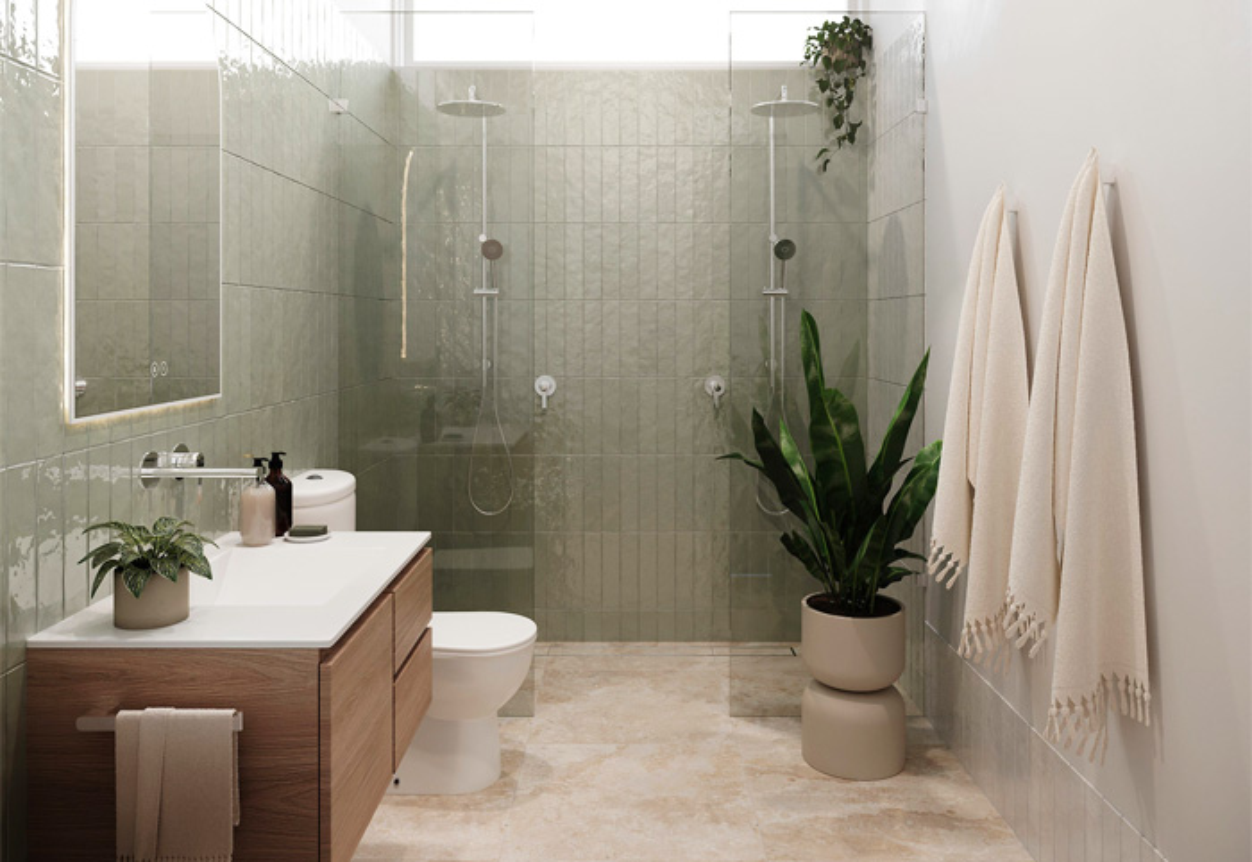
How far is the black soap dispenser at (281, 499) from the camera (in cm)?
260.4
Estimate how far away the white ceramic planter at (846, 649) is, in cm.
310.9
